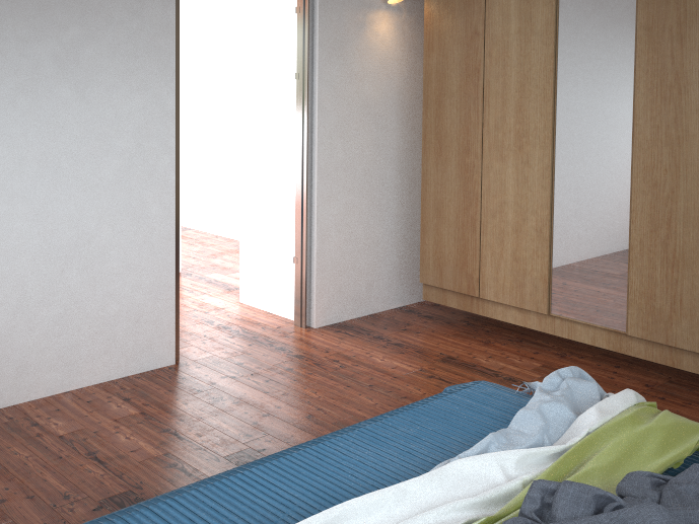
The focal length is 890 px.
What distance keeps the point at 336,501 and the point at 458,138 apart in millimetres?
2812

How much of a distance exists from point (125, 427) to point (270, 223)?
1880mm

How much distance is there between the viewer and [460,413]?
3.24 m

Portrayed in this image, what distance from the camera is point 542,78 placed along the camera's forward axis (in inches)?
178

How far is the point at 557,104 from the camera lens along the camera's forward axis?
14.8 feet

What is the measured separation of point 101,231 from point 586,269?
2.38 m

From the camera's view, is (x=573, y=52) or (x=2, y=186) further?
(x=573, y=52)

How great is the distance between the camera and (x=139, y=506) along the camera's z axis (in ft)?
8.33

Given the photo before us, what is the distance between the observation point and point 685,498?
2.34 m

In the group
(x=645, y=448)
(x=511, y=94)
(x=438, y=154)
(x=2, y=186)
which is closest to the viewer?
(x=645, y=448)

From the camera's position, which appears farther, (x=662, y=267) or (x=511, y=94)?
(x=511, y=94)

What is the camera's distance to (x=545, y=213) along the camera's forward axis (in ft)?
15.2

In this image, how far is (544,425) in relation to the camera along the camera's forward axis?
2971 mm

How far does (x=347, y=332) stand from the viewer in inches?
202

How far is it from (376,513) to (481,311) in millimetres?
2784

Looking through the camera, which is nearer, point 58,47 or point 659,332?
point 58,47

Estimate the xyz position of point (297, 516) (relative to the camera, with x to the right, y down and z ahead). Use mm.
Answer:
(-142, 669, 2506)

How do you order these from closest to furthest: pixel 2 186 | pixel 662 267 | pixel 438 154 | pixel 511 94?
pixel 2 186 < pixel 662 267 < pixel 511 94 < pixel 438 154

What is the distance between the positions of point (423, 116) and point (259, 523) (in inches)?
124

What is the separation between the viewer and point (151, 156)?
423cm

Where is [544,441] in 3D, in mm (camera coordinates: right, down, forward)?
(607, 550, 2939)

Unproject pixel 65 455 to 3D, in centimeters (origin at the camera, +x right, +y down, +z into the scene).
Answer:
(-109, 73, 352)

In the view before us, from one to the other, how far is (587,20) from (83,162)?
252 cm
